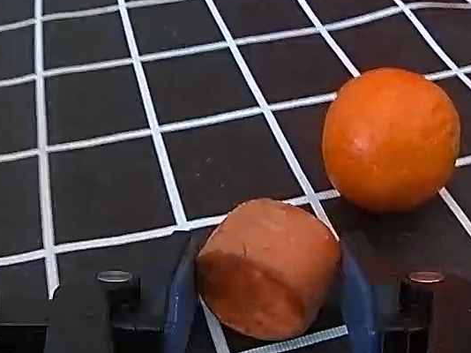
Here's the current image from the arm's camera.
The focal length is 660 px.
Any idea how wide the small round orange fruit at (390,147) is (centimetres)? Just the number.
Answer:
3.7
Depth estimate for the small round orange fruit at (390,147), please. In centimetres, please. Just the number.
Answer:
16.7
